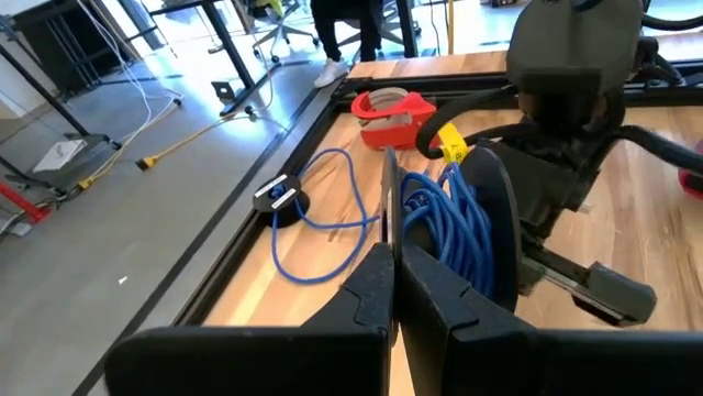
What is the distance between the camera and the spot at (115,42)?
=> 395.7 centimetres
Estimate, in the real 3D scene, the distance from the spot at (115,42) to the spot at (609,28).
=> 501.0 centimetres
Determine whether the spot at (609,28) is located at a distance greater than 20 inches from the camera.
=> no
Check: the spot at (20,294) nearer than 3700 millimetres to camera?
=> yes
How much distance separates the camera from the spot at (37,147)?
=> 314.8 centimetres
